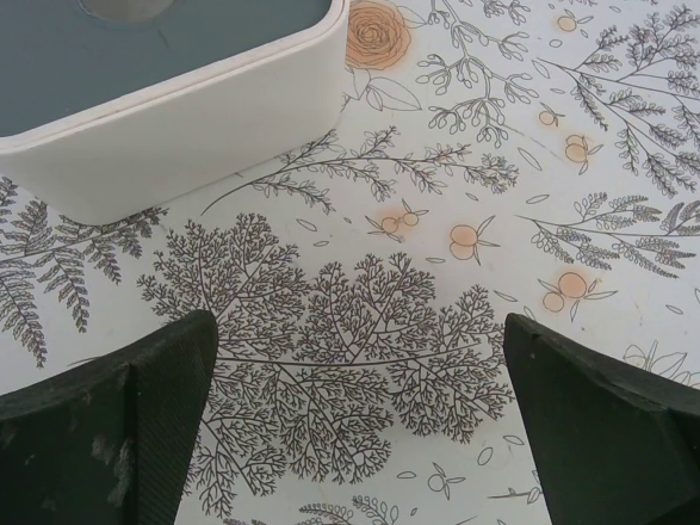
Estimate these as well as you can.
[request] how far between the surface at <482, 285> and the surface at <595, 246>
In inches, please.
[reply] Somewhere around 2.1 in.
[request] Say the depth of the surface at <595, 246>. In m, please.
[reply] Estimated at 0.192 m.
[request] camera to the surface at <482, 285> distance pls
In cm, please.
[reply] The depth is 18.5 cm.
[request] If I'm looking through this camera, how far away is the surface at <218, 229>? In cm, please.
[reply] Approximately 18.5 cm.
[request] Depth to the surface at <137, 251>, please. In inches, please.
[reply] I'd estimate 7.1 in.
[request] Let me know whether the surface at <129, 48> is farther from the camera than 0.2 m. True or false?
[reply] False.
